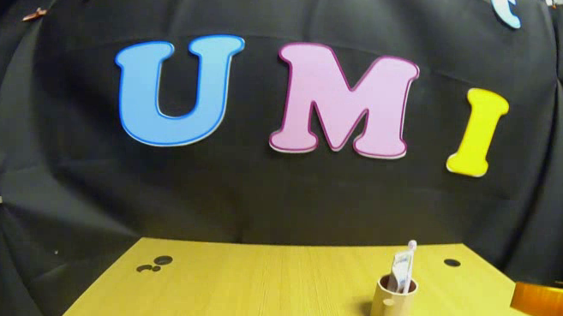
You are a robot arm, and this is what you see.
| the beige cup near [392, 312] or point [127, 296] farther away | point [127, 296] |
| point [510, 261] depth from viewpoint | 695 mm |
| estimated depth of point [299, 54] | 627 mm |
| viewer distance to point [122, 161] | 681 mm |
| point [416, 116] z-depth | 659 mm |
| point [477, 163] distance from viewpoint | 683 mm |
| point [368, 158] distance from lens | 686 mm |
